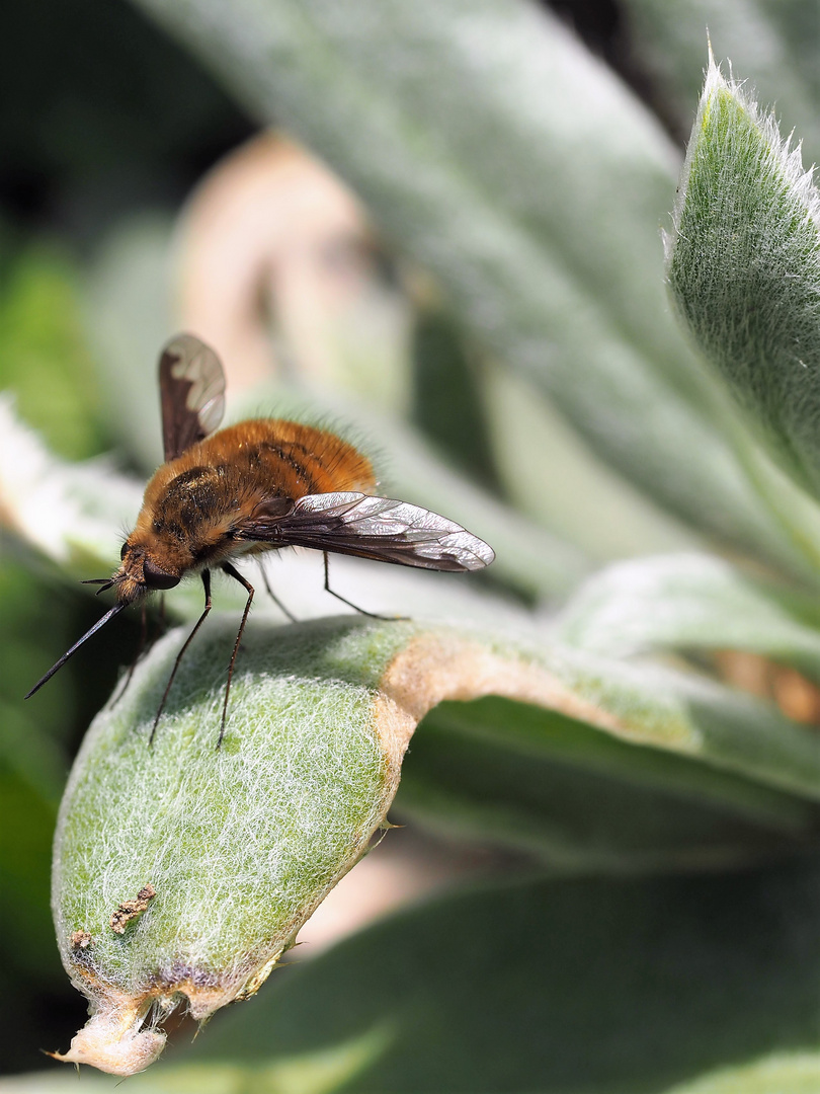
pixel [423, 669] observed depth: 2.5 inches
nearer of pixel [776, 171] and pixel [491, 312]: pixel [776, 171]
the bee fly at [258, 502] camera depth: 2.8 inches
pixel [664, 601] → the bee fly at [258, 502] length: 0.8 inches
